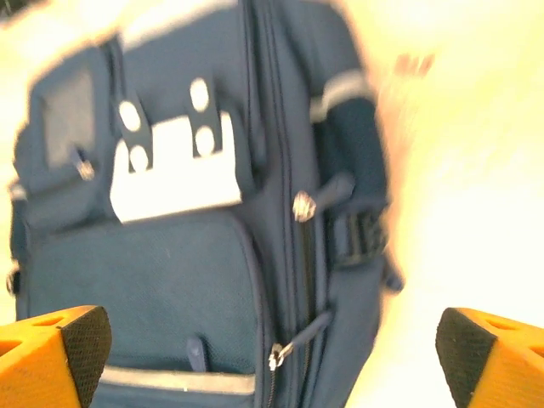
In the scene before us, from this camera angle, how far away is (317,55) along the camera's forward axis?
0.764ft

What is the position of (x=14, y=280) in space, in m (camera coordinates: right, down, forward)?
(-0.241, 0.072, 0.306)

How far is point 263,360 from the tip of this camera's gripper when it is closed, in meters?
0.101

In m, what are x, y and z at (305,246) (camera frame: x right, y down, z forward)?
(0.020, 0.027, 0.207)

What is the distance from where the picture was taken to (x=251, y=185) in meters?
0.210

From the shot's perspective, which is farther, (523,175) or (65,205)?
(65,205)

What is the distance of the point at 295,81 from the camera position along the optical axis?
0.232 meters

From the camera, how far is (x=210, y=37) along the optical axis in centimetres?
24.2

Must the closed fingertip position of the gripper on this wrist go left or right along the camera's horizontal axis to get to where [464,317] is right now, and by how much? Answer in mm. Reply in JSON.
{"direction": "right", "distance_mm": 47}

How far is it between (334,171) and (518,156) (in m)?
0.121

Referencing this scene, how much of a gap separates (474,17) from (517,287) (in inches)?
7.73

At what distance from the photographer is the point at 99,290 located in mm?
240

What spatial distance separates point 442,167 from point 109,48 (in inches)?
11.33

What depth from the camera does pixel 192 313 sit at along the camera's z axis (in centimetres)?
20.6

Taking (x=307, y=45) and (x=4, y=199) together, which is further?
(x=4, y=199)

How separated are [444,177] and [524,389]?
19.3cm

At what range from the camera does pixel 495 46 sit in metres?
0.237

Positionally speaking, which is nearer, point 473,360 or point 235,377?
point 473,360

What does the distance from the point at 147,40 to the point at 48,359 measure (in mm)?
258

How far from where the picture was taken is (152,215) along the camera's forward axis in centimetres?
23.0

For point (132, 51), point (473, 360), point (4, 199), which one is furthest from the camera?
point (4, 199)

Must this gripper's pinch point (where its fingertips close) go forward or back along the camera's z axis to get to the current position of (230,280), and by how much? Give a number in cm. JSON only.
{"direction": "forward", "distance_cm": 10.4}

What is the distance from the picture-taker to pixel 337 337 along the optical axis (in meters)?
0.202

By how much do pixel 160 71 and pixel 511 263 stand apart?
10.93 inches

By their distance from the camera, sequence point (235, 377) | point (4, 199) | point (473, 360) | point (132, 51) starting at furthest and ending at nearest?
point (4, 199) > point (132, 51) > point (235, 377) > point (473, 360)

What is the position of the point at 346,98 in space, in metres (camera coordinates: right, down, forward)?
(0.048, -0.069, 0.219)

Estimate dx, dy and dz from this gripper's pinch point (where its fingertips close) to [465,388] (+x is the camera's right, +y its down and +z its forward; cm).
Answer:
(4.7, 1.1, -1.1)
